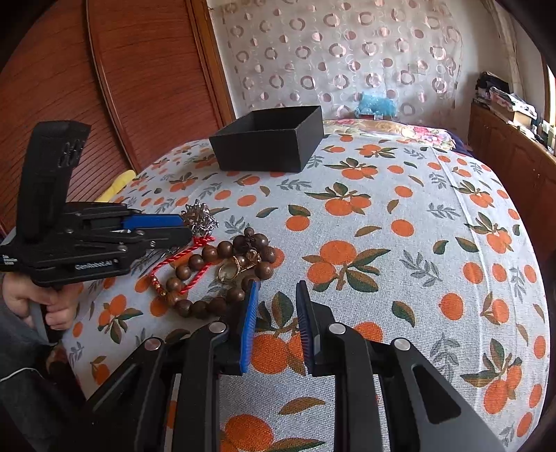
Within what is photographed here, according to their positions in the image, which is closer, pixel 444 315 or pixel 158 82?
pixel 444 315

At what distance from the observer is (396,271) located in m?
0.135

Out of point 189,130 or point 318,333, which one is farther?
point 189,130

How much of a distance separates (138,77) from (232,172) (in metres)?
0.967

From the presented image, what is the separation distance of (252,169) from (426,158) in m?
0.249

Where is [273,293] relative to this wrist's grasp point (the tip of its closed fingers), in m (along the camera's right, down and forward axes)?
(-0.003, 0.004, 0.015)

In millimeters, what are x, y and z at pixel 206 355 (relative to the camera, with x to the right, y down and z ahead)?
(-24, 42, 63)

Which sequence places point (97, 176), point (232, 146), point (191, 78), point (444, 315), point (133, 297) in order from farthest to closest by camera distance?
point (191, 78), point (97, 176), point (232, 146), point (133, 297), point (444, 315)

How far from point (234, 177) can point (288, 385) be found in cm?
24.8

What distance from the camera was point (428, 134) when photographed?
3.088ft

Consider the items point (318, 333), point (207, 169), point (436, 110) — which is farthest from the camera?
point (436, 110)

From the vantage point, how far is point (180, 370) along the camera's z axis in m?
0.064

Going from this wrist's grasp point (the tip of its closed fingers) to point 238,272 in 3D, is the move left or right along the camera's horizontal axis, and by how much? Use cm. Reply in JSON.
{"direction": "left", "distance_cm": 3.0}

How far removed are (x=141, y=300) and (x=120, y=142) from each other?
36.40 inches

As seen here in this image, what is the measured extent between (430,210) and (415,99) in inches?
77.95

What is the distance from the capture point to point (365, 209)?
0.185 m

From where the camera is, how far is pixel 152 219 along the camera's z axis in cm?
17.6

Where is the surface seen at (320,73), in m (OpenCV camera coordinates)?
(0.406, -1.491, 1.544)

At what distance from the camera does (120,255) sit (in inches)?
4.26

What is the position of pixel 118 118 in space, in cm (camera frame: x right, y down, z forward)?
(-69.7, -51.1, 64.3)

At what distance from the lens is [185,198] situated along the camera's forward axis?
26.7 centimetres

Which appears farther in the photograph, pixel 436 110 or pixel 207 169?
pixel 436 110

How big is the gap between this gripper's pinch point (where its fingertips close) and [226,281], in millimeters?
49

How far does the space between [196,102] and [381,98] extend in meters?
1.567

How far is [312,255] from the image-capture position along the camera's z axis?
161 millimetres

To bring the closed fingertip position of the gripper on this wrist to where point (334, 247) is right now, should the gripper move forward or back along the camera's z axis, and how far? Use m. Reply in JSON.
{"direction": "forward", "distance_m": 0.033}

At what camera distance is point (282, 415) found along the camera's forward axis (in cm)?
8.5
